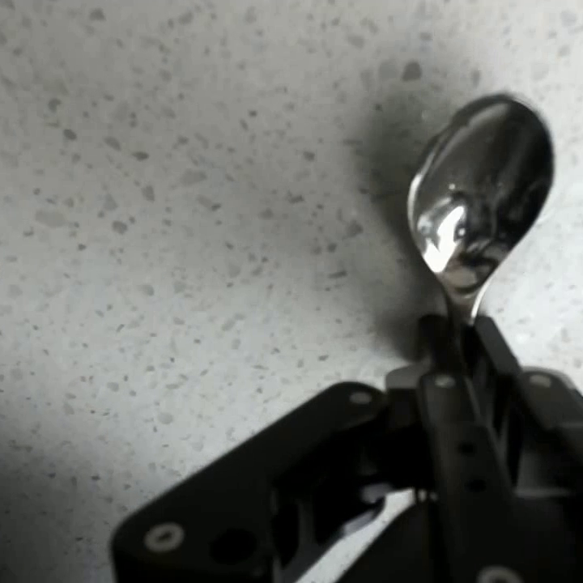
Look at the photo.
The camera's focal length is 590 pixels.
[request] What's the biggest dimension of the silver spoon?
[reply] Around 4.3 centimetres long.
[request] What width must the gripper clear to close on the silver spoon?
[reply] My estimate is 2.9 centimetres.
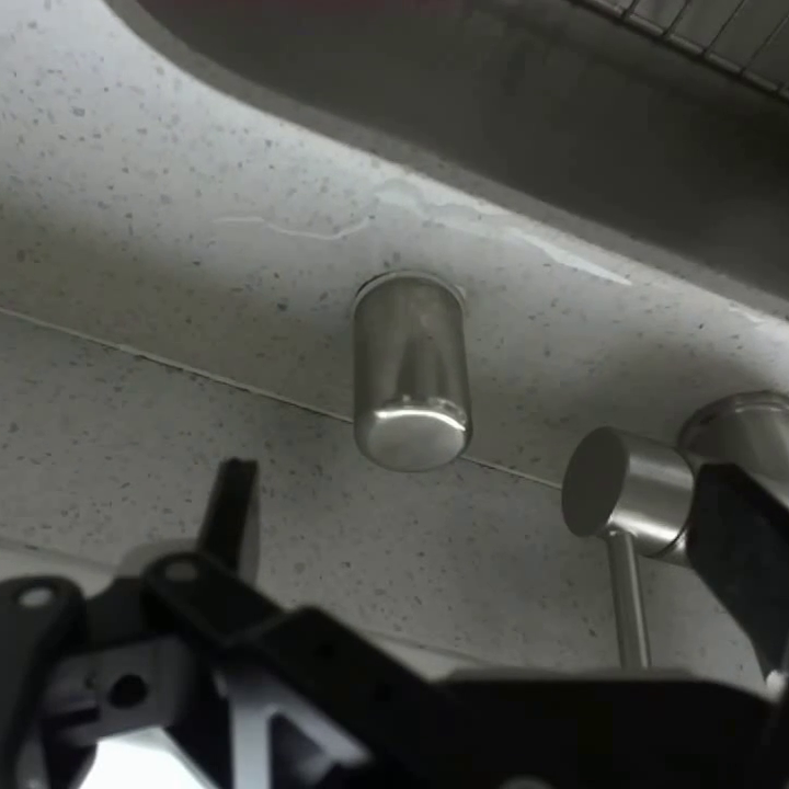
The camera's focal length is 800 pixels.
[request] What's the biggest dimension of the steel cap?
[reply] Around 7.6 centimetres long.
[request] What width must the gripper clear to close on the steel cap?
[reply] My estimate is 4.0 centimetres.
